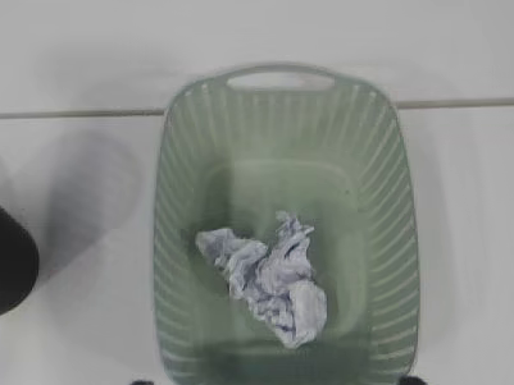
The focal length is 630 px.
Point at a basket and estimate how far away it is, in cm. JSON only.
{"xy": [263, 142], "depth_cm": 47.4}
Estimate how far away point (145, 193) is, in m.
0.48
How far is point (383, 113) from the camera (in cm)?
41.4
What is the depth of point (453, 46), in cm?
52.0
